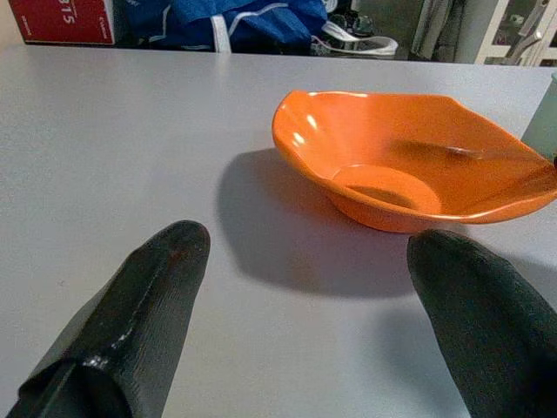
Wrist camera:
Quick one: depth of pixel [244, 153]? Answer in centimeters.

32.2 cm

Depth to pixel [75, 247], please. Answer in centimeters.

21.1 cm

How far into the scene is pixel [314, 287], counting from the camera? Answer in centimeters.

19.8 cm

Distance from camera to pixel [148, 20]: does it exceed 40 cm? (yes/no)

Yes

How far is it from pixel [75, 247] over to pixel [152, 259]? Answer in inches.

6.6 in

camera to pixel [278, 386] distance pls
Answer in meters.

0.150 m

